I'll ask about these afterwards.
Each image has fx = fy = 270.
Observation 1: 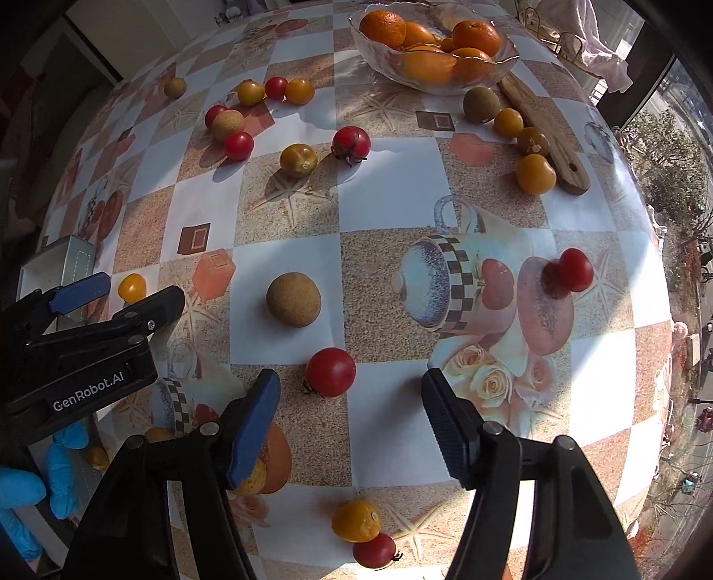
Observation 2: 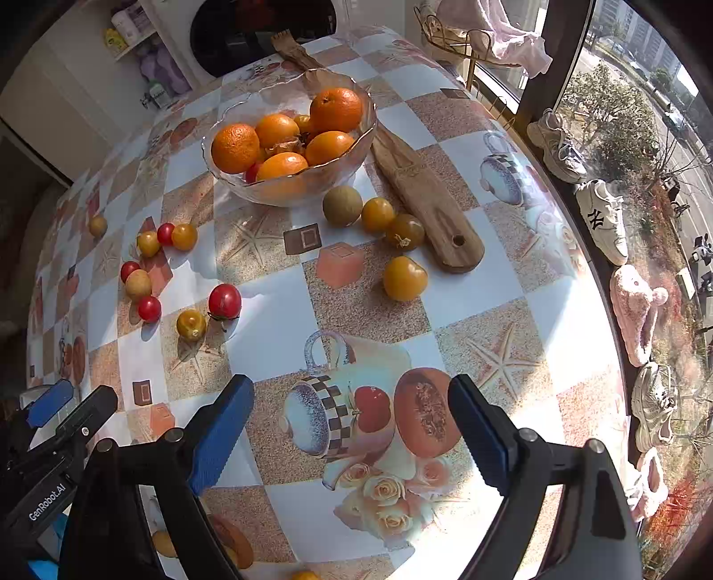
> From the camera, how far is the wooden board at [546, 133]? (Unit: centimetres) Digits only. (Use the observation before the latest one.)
12.7
